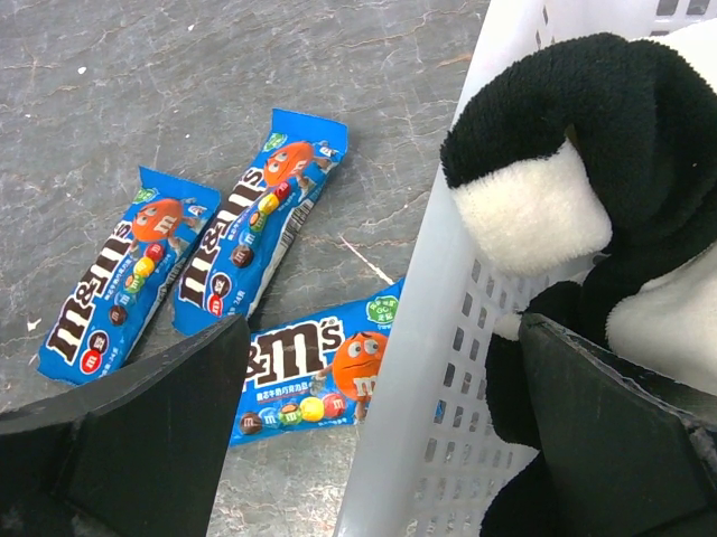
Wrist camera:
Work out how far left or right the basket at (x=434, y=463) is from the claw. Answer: 0.014 meters to the right, roughly.
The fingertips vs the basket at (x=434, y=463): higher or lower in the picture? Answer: In the picture, the fingertips appear higher than the basket at (x=434, y=463).
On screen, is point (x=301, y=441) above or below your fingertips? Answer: In the picture, point (x=301, y=441) is below the fingertips.
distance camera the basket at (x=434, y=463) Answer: That's 0.133 meters.
